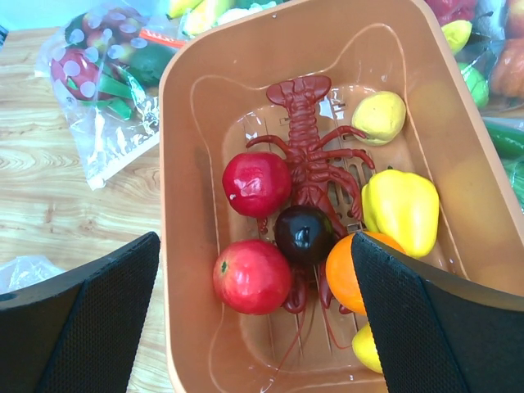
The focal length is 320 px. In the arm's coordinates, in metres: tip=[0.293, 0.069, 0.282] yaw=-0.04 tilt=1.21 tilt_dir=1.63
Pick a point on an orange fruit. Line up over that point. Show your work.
Orange fruit: pixel (341, 276)
Where the gripper would land: (309, 277)
Error right in the image ≈ 0.034 m
Error up in the image ≈ -0.006 m
Image right, in the arm's axes = (cos(yaw), sin(yaw)) = (cos(-0.04), sin(-0.04)) = (0.999, -0.040)
Image up, in the arm's axes = (-sin(yaw), cos(yaw)) = (0.040, 0.999)
Move = error right × image right + error up × image up = 0.034 × (0.999, -0.040) + (-0.006) × (0.040, 0.999) = (0.034, -0.007) m
Goal = tip + move = (0.293, 0.069) + (0.034, -0.007) = (0.327, 0.062) m
Distance to move = √(0.034² + (-0.007)²) = 0.035 m
Lined up to begin with (within 0.02 m)? 0.035 ≥ 0.02, so no
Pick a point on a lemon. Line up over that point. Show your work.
Lemon: pixel (379, 115)
Where the gripper would land: (309, 277)
Error right in the image ≈ 0.090 m
Error up in the image ≈ 0.174 m
Image right, in the arm's axes = (cos(yaw), sin(yaw)) = (cos(-0.04), sin(-0.04)) = (0.999, -0.040)
Image up, in the arm's axes = (-sin(yaw), cos(yaw)) = (0.040, 0.999)
Move = error right × image right + error up × image up = 0.090 × (0.999, -0.040) + 0.174 × (0.040, 0.999) = (0.097, 0.170) m
Goal = tip + move = (0.293, 0.069) + (0.097, 0.170) = (0.390, 0.239) m
Distance to move = √(0.097² + 0.170²) = 0.196 m
Lined up to begin with (within 0.02 m)? 0.196 ≥ 0.02, so no
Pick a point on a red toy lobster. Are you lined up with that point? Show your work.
Red toy lobster: pixel (297, 94)
Where the gripper would land: (309, 277)
Error right in the image ≈ -0.001 m
Error up in the image ≈ 0.221 m
Image right, in the arm's axes = (cos(yaw), sin(yaw)) = (cos(-0.04), sin(-0.04)) = (0.999, -0.040)
Image up, in the arm's axes = (-sin(yaw), cos(yaw)) = (0.040, 0.999)
Move = error right × image right + error up × image up = -0.001 × (0.999, -0.040) + 0.221 × (0.040, 0.999) = (0.008, 0.221) m
Goal = tip + move = (0.293, 0.069) + (0.008, 0.221) = (0.301, 0.290) m
Distance to move = √(0.008² + 0.221²) = 0.221 m
Lined up (within 0.02 m)? 0.221 ≥ 0.02, so no
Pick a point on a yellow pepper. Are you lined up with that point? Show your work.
Yellow pepper: pixel (399, 200)
Where the gripper would land: (309, 277)
Error right in the image ≈ 0.095 m
Error up in the image ≈ 0.068 m
Image right, in the arm's axes = (cos(yaw), sin(yaw)) = (cos(-0.04), sin(-0.04)) = (0.999, -0.040)
Image up, in the arm's axes = (-sin(yaw), cos(yaw)) = (0.040, 0.999)
Move = error right × image right + error up × image up = 0.095 × (0.999, -0.040) + 0.068 × (0.040, 0.999) = (0.098, 0.064) m
Goal = tip + move = (0.293, 0.069) + (0.098, 0.064) = (0.391, 0.133) m
Distance to move = √(0.098² + 0.064²) = 0.117 m
Lined up (within 0.02 m)? 0.117 ≥ 0.02, so no
